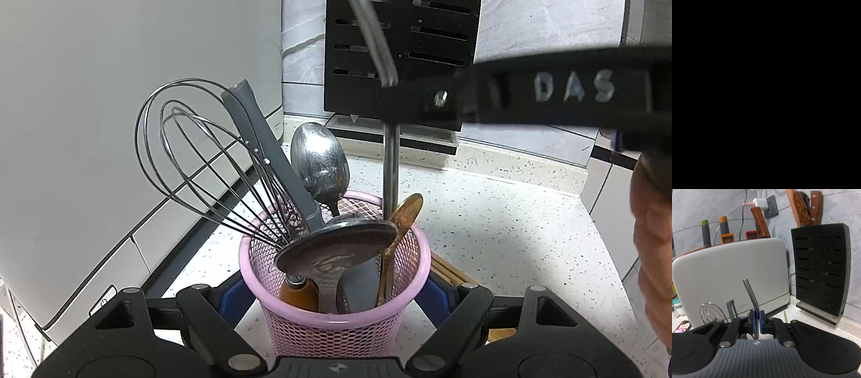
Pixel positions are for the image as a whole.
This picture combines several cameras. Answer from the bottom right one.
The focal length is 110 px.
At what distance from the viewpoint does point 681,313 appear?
438mm

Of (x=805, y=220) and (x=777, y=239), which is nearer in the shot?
(x=805, y=220)

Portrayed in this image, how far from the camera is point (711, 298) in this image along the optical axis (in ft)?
0.896

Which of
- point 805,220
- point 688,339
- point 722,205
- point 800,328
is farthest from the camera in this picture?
point 722,205

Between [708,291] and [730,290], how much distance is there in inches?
2.57

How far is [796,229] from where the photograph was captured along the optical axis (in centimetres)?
27.8

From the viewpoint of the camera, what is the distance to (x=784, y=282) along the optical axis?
41.7 cm

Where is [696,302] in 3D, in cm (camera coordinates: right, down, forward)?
(-18.9, 5.1, 24.9)

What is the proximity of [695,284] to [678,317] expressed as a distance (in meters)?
0.397

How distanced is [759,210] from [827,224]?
0.211m

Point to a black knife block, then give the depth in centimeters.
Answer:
(820, 270), 25.7 centimeters

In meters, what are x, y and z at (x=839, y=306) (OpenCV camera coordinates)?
(0.186, 0.057, 0.228)

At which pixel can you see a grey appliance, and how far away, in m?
[729, 276], 0.293 m

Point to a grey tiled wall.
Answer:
(846,210)

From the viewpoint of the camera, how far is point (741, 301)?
32.6 cm

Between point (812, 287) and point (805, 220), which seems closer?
point (805, 220)

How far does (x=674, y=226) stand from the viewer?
25.8 centimetres

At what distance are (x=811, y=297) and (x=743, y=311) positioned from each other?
0.715 ft

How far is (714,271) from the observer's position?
26.5cm

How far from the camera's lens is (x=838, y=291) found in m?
0.223
